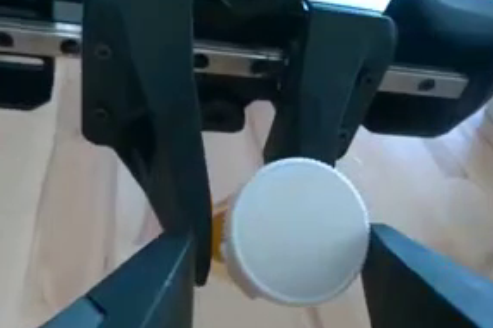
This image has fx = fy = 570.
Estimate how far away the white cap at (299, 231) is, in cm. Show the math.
True size ≈ 2.7 cm
Edge pixels: (237, 286), (352, 185)
Size in the image = sqrt((352 - 237)^2 + (286 - 185)^2) = 153 px
Distance = focal length * true size / size in the image = 570 * 2.7 / 153 = 10.1 cm
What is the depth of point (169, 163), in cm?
13.7
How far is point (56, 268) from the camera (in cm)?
28.2
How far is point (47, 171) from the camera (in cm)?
33.7
